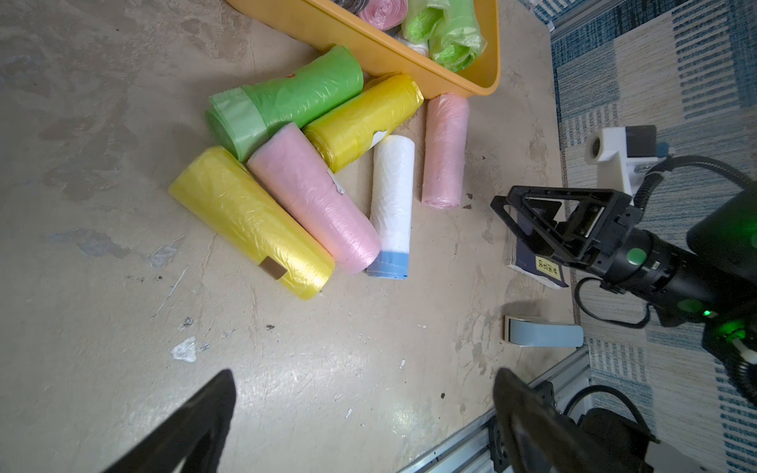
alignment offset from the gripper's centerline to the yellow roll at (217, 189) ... Left: 10.3cm; up: 2.8cm
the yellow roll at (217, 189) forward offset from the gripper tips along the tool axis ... 11.3cm
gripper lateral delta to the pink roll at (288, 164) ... Left: 6.1cm
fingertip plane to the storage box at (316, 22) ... 21.6cm
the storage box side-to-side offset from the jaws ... Left: 4.2cm
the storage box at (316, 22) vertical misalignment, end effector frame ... Up: 13.4cm
